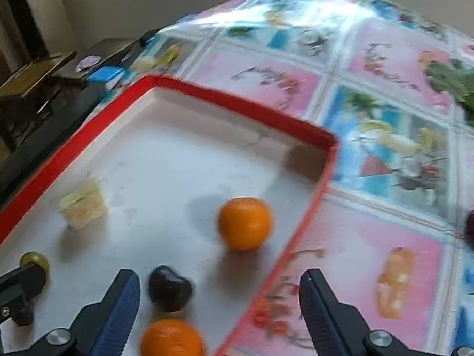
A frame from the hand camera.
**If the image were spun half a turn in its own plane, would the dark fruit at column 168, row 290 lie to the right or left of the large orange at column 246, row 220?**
right

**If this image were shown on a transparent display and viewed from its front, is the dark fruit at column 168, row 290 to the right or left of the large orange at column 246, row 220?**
left

